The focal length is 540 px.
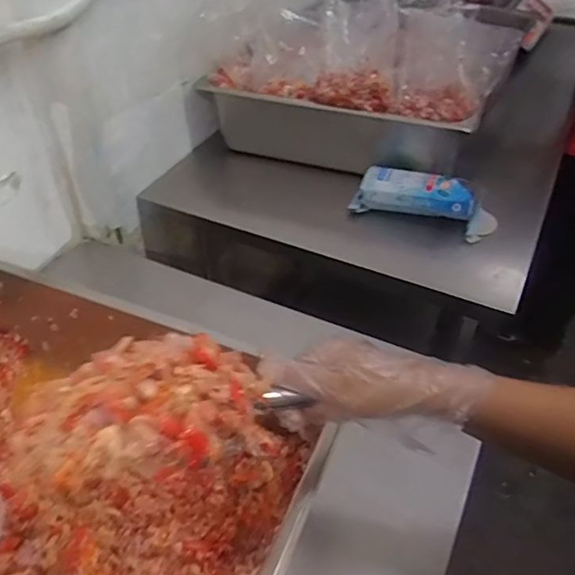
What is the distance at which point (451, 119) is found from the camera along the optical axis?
93.4 cm

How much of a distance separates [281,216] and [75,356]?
0.55 metres

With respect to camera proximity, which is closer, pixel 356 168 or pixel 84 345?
pixel 84 345

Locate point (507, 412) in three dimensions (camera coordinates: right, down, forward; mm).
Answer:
(160, 91, 397)

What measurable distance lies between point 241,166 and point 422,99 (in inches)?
15.71

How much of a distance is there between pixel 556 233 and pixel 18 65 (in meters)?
1.49

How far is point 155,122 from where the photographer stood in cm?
106.3

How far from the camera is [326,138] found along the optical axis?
3.419ft

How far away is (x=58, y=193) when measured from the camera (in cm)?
88.3

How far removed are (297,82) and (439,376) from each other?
0.79 meters

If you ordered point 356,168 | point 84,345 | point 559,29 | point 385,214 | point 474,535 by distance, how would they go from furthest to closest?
point 559,29
point 474,535
point 356,168
point 385,214
point 84,345

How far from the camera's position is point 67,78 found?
30.71 inches

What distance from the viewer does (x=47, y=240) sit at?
2.926 feet

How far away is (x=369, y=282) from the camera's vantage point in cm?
90.6

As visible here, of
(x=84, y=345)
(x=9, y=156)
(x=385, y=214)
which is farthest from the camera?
(x=385, y=214)

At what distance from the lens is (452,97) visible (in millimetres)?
943

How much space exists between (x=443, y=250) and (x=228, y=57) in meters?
0.61

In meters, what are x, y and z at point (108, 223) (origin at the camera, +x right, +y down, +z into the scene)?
(-0.331, -0.118, 1.003)

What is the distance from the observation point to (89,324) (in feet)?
2.12

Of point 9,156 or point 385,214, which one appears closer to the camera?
point 9,156

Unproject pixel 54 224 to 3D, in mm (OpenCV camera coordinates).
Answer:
(-383, -104, 897)

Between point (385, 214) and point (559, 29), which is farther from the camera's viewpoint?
point (559, 29)

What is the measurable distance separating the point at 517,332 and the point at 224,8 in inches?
52.17
